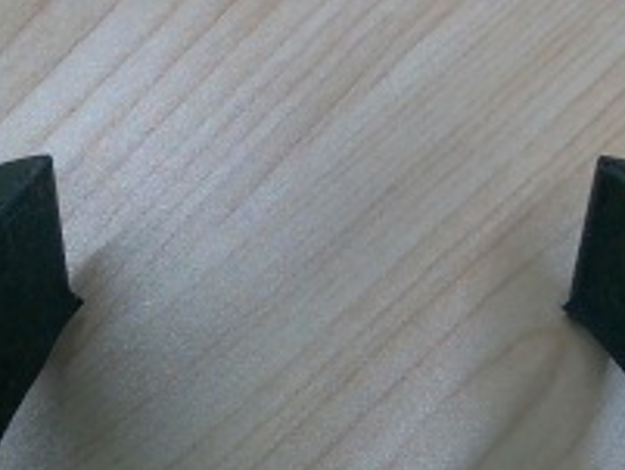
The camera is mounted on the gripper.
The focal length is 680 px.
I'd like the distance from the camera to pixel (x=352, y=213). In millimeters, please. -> 115 mm.
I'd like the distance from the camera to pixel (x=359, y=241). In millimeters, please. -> 113 mm.
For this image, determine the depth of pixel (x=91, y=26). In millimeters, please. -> 127 mm.
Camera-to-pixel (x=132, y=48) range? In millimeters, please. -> 125 mm.
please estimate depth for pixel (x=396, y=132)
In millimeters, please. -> 121 mm.
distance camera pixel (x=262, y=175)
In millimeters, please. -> 117 mm.
